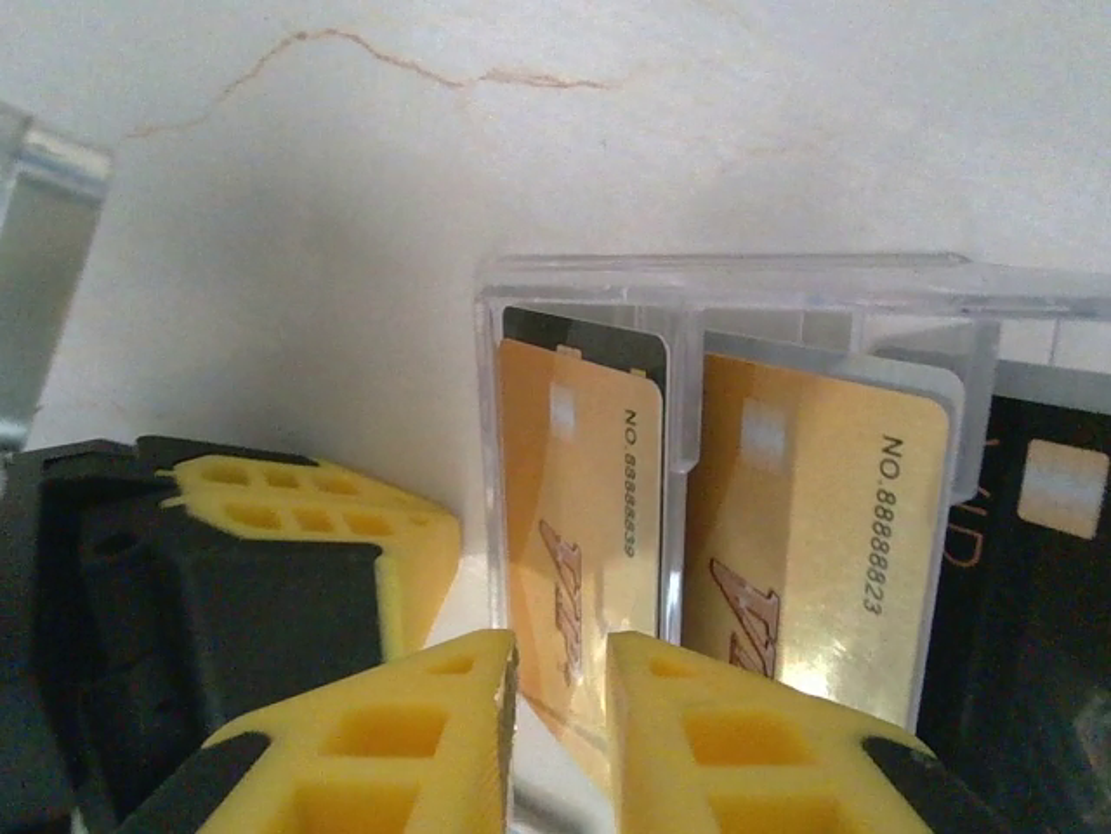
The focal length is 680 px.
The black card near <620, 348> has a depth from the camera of 108 millimeters.
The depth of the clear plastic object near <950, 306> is 124 millimeters.
